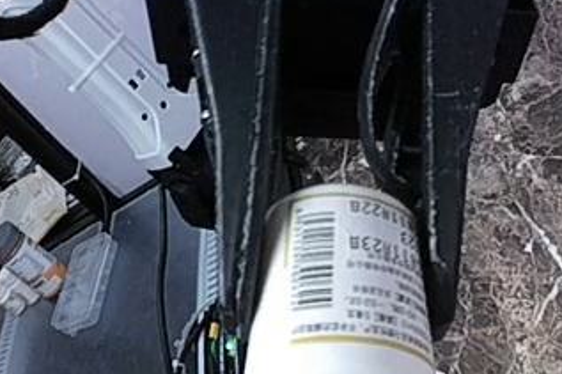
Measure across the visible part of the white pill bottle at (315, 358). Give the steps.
Physical span ≈ 3.0 cm
Edges: (247, 358), (431, 358)
Span in the image = 431 - 247 = 184 px
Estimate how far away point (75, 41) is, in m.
0.403
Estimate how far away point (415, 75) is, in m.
0.127
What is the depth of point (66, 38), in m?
0.400
